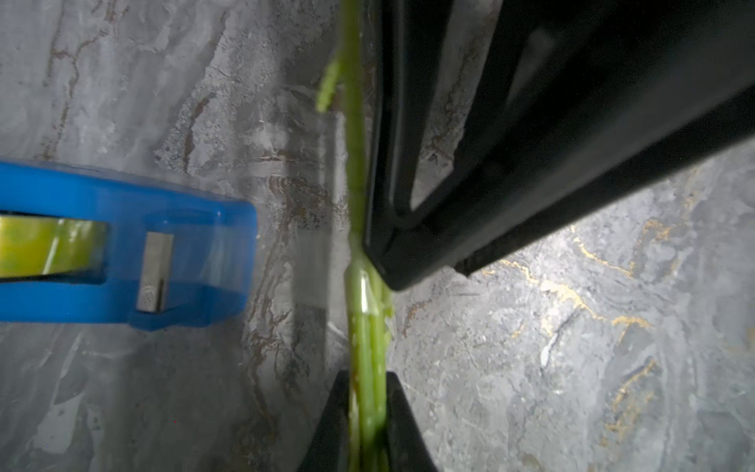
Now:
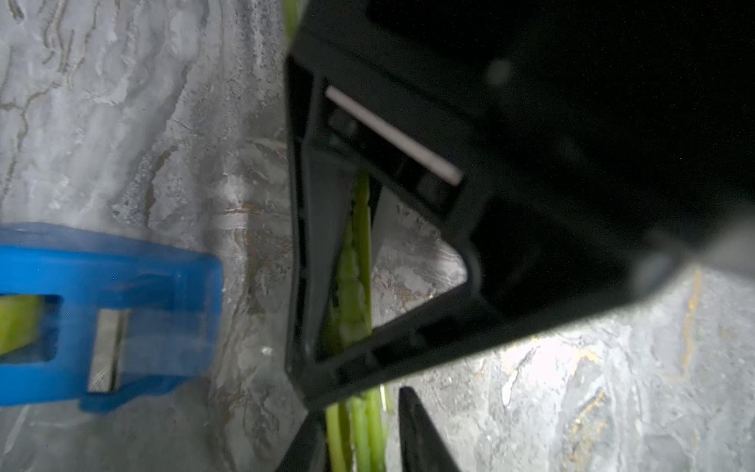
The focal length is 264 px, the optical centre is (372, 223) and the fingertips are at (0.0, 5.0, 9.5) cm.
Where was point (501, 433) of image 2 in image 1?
[537, 396]
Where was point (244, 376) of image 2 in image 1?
[276, 321]
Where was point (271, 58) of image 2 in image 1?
[309, 2]
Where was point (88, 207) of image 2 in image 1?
[133, 153]
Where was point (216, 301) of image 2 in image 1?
[251, 247]
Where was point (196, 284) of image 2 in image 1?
[233, 225]
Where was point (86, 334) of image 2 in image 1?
[134, 259]
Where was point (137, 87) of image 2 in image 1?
[178, 34]
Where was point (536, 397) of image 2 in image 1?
[578, 361]
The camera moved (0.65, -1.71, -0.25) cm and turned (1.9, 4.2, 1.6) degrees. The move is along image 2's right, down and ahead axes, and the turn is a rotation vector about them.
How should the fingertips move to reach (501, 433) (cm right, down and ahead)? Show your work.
Match in image 1: (537, 396)
Lens distortion: small, but non-square pixels can throw off triangulation
Depth by eye ≈ 12.3 cm
Right of the camera ≈ 6.0 cm
Down from the camera ≈ 9.2 cm
From the fingertips = (right, down, depth) − fingertips = (6.0, 9.2, 12.3) − (0.0, 5.0, 9.5) = (6.0, 4.2, 2.8) cm
Between the fingers? no
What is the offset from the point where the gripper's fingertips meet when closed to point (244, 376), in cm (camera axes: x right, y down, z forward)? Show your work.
Match in image 1: (276, 321)
Lens distortion: small, but non-square pixels can throw off triangulation
Depth by eye ≈ 12.3 cm
Right of the camera ≈ -6.0 cm
Down from the camera ≈ 6.7 cm
From the fingertips = (right, down, depth) − fingertips = (-6.0, 6.7, 12.3) − (0.0, 5.0, 9.5) = (-6.0, 1.7, 2.8) cm
Between the fingers? no
